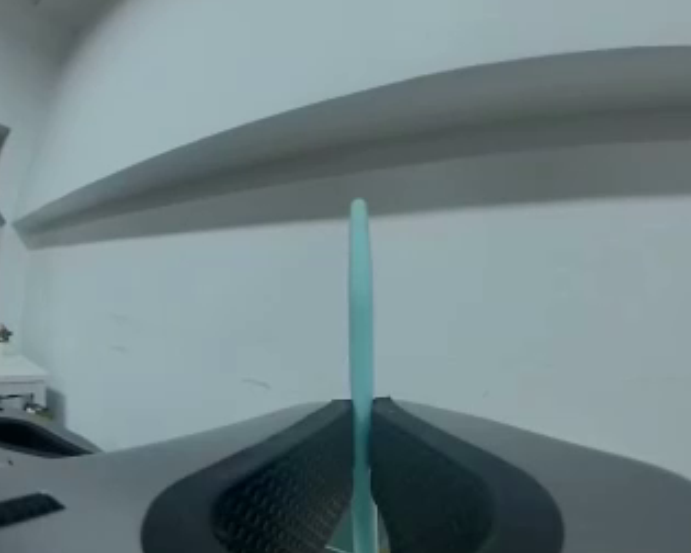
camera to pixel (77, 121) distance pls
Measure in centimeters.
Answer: I'd estimate 110.8 cm.
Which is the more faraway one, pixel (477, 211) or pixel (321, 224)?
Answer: My answer is pixel (321, 224).
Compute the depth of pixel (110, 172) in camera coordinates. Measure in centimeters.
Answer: About 82.7 cm from the camera.
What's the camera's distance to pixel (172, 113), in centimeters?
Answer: Depth: 69.9 cm.
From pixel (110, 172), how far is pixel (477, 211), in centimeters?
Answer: That's roughly 96.6 cm.
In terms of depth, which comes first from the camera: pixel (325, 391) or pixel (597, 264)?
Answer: Closer: pixel (597, 264)
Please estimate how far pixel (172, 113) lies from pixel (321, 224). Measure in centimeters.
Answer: The distance is about 47.4 cm.
